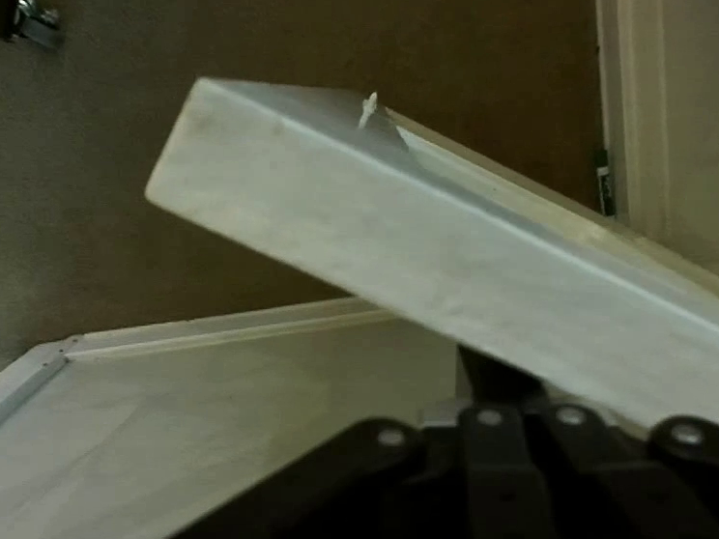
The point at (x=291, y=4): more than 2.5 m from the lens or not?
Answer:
no
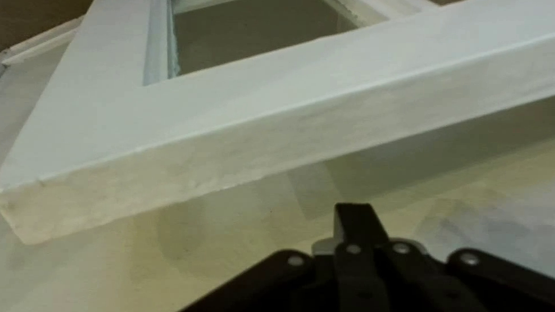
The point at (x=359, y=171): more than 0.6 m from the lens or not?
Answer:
no
